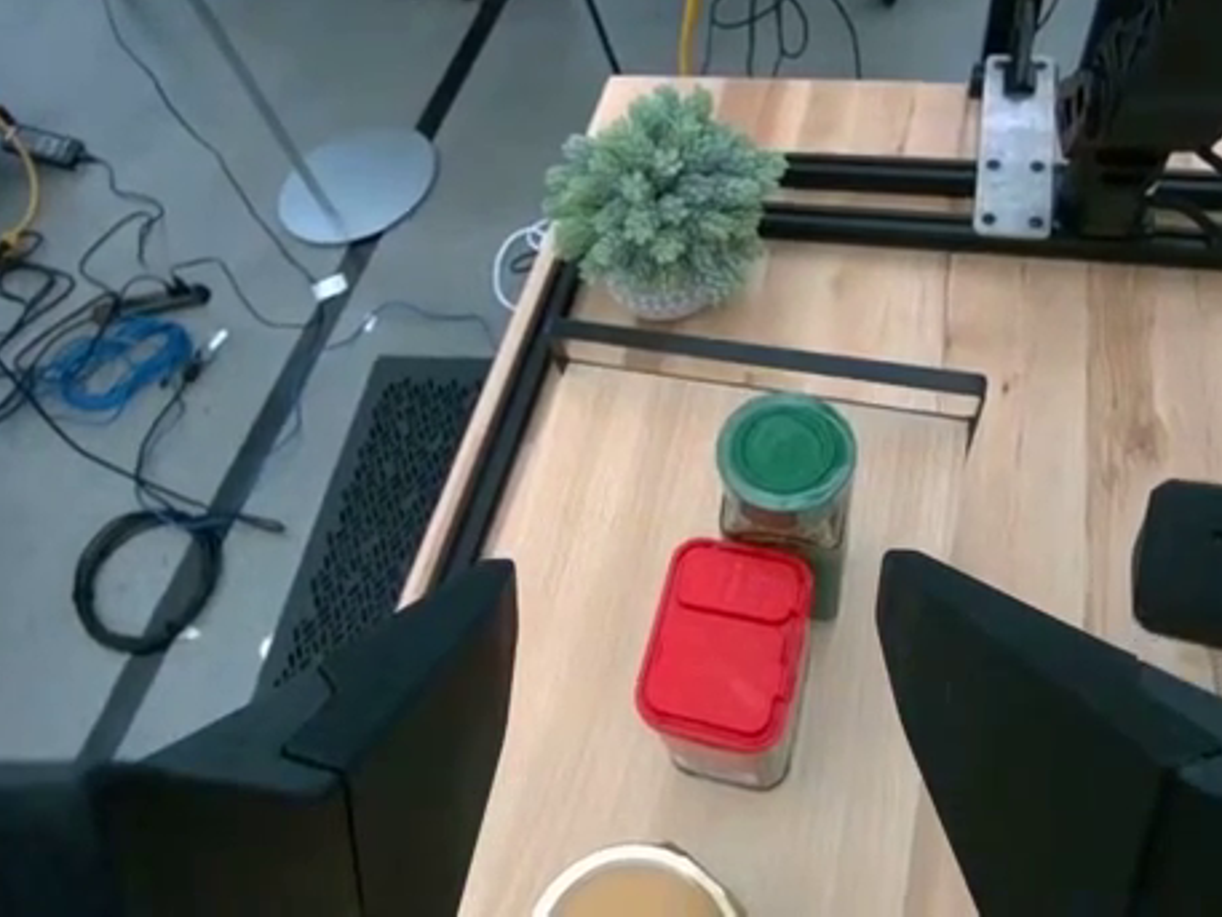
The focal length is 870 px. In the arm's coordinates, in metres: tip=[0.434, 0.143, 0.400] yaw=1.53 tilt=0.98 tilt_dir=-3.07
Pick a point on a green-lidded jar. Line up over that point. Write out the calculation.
Green-lidded jar: pixel (787, 469)
Where the gripper would land: below the picture
Gap right in the picture ≈ 0.017 m
Gap up in the picture ≈ 0.105 m
Picture right, in the arm's axes = (cos(yaw), sin(yaw)) = (cos(1.53), sin(1.53)) = (0.041, 0.999)
Picture up, in the arm's axes = (-sin(yaw), cos(yaw)) = (-0.999, 0.041)
Move = gap right × picture right + gap up × picture up = 0.017 × (0.041, 0.999) + 0.105 × (-0.999, 0.041) = (-0.104, 0.021) m
Goal = tip + move = (0.434, 0.143) + (-0.104, 0.021) = (0.330, 0.164) m
Length of the move = √((-0.104)² + 0.021²) = 0.106 m
Lined up to begin with (within 0.02 m)? 0.106 ≥ 0.02, so no
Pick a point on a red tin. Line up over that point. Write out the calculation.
Red tin: pixel (723, 642)
Where the gripper would land: below the picture
Gap right in the picture ≈ -0.008 m
Gap up in the picture ≈ 0.061 m
Picture right, in the arm's axes = (cos(yaw), sin(yaw)) = (cos(1.53), sin(1.53)) = (0.041, 0.999)
Picture up, in the arm's axes = (-sin(yaw), cos(yaw)) = (-0.999, 0.041)
Move = gap right × picture right + gap up × picture up = -0.008 × (0.041, 0.999) + 0.061 × (-0.999, 0.041) = (-0.061, -0.005) m
Goal = tip + move = (0.434, 0.143) + (-0.061, -0.005) = (0.373, 0.138) m
Length of the move = √((-0.061)² + (-0.005)²) = 0.061 m
Lined up to begin with (within 0.02 m)? 0.061 ≥ 0.02, so no
